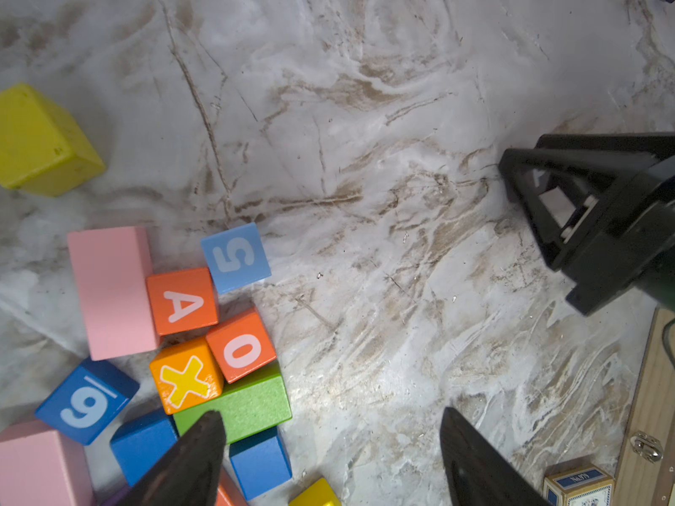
sideways move to the block located at [182, 302] (mm; use signs: + is left): 78
depth at the block located at [182, 302] (mm): 147
in-hand camera vertical offset from the gripper axis to the block located at [182, 302] (mm; positive means down): -5
